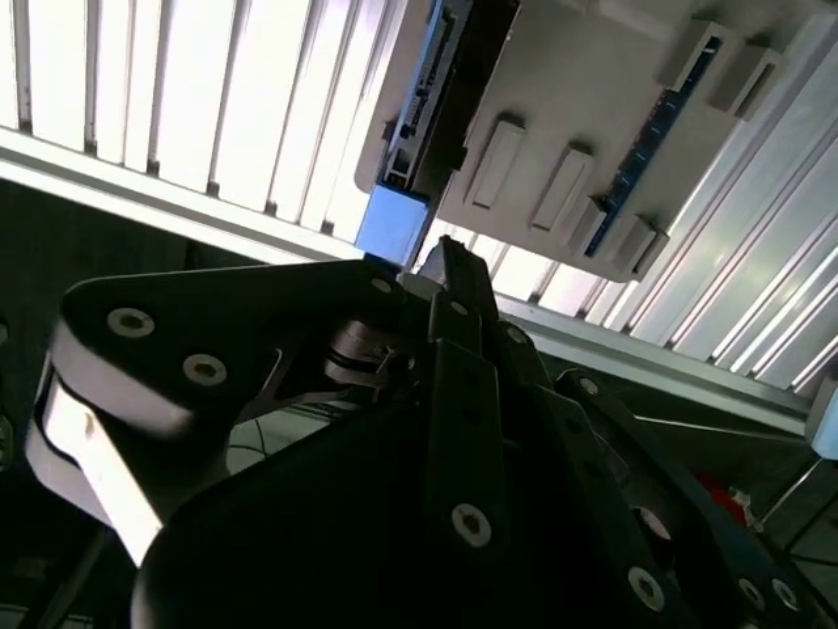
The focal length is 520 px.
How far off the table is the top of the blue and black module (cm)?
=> 2.7 cm.
